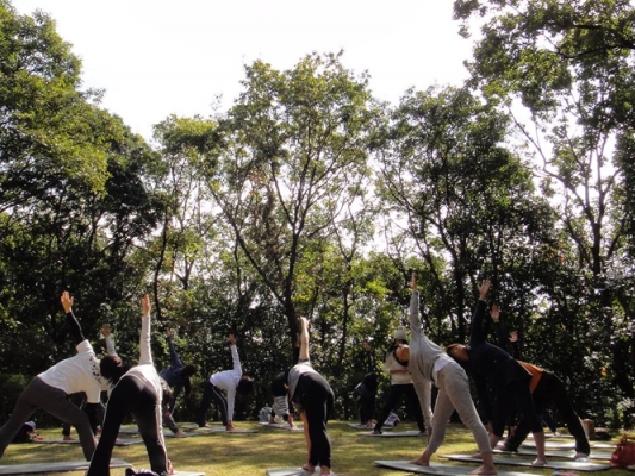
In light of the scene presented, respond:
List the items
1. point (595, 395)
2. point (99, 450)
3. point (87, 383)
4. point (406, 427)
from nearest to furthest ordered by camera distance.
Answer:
point (99, 450)
point (87, 383)
point (406, 427)
point (595, 395)

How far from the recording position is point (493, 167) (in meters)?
18.5

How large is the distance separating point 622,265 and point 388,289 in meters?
9.43

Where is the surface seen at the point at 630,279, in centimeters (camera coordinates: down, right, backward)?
(99, 752, -1432)

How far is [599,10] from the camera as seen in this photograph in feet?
36.8

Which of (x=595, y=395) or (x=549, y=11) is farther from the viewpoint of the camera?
(x=595, y=395)

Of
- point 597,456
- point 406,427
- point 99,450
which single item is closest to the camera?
point 99,450

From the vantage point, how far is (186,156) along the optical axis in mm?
20690

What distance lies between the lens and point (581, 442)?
25.7 feet

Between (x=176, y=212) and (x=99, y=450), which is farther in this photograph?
(x=176, y=212)

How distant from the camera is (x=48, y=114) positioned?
14.1 meters

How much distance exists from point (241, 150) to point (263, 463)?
47.1ft

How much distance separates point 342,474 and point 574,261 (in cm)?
1577

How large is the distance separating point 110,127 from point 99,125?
39 cm

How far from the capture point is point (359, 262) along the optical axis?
2416 cm

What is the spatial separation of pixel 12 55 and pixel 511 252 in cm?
1574

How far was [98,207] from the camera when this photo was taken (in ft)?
65.6

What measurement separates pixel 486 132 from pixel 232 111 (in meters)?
8.32

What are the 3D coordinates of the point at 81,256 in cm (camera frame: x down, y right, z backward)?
(66, -837, -1961)

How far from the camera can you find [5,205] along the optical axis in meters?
16.9

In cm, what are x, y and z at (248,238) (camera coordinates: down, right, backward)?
(3, -295, -2397)

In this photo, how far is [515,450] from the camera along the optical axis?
8428mm

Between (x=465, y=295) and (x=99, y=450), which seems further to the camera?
(x=465, y=295)
